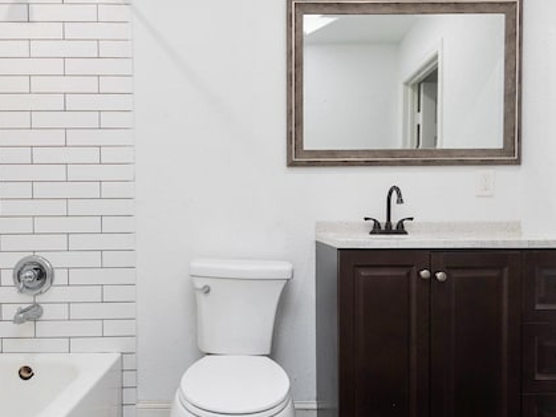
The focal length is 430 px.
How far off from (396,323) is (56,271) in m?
1.45

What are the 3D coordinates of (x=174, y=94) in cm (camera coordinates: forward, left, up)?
(195, 47, 51)

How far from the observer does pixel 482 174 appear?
2025mm

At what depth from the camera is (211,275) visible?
1.72 meters

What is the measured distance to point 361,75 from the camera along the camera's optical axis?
1.99m

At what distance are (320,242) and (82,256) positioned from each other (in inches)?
41.7

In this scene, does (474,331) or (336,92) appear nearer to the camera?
(474,331)

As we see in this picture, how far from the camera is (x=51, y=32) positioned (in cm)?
189

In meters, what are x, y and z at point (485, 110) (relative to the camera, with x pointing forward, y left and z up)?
(2.03, -0.92, 0.43)

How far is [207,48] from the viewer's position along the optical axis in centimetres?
198

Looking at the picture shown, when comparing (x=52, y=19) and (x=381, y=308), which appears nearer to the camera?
(x=381, y=308)

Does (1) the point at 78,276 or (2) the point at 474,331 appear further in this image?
(1) the point at 78,276

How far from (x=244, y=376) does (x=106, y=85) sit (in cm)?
138

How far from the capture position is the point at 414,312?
4.92ft

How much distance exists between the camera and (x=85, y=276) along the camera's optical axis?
6.17 ft

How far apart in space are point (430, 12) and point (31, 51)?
1.77 meters

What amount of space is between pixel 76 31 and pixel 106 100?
321 mm

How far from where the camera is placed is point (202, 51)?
197cm

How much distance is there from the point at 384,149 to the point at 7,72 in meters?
1.70

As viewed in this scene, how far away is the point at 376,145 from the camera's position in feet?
6.55

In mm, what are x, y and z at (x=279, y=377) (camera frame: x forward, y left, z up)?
(1408, -3, -565)
